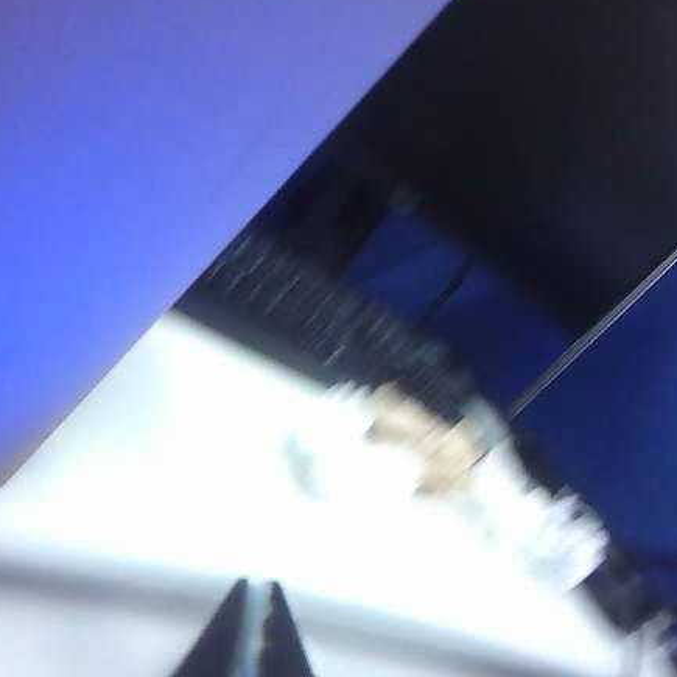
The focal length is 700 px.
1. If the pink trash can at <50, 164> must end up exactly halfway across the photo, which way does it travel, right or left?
Right.
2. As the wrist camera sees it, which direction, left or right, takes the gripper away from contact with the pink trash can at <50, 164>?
Right.
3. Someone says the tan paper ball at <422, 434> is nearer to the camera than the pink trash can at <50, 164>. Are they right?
No.
